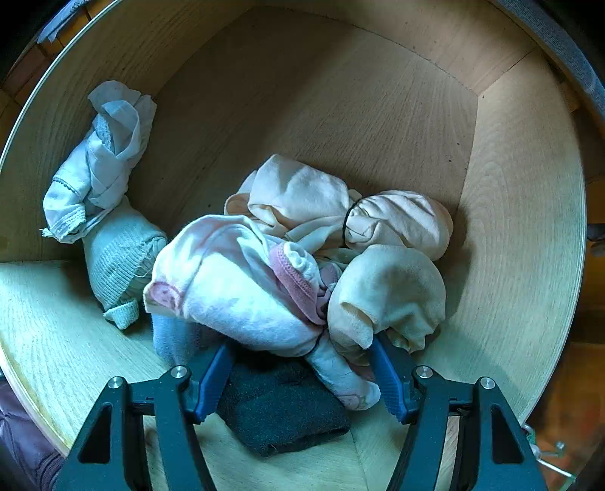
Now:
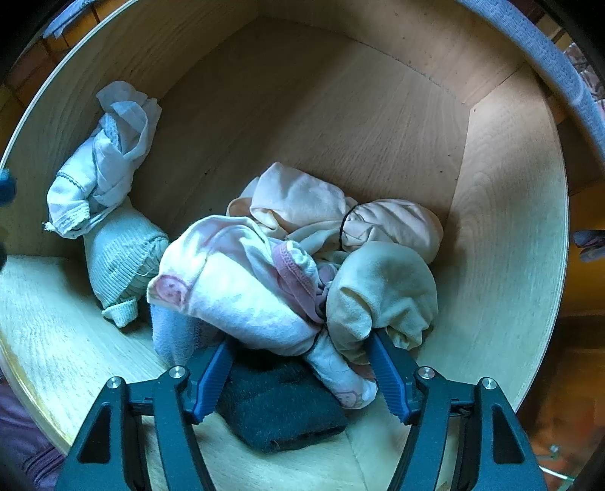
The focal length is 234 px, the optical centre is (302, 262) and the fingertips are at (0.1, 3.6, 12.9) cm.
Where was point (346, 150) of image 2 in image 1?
[349, 139]
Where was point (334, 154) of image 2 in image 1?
[337, 143]
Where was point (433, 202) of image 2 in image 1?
[442, 192]
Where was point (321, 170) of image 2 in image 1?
[323, 160]
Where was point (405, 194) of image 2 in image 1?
[412, 185]
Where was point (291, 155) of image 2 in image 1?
[291, 145]
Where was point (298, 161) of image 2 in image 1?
[299, 151]
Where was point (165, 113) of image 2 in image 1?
[161, 108]
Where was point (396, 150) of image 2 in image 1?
[401, 138]
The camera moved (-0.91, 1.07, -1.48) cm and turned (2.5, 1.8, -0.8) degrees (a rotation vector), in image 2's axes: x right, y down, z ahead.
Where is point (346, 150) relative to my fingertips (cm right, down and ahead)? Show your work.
Same point in image 1: (349, 139)
Lens distortion: too large to triangulate
Depth by eye: about 18.2 cm
Right of the camera: about 3.8 cm
Down from the camera: about -9.7 cm
From the fingertips = (right, down, depth) - fingertips = (3.8, -9.7, 18.2) - (0.1, 3.6, 12.9) = (3.7, -13.3, 5.3) cm
Would closing now pinch that exact spot? no
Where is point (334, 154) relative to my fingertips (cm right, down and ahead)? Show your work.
Same point in image 1: (337, 143)
Lens distortion: too large to triangulate
Depth by eye: about 18.1 cm
Right of the camera: about 2.7 cm
Down from the camera: about -9.2 cm
From the fingertips = (right, down, depth) - fingertips = (2.7, -9.2, 18.1) - (0.1, 3.6, 12.9) = (2.6, -12.8, 5.2) cm
Would closing now pinch that exact spot? no
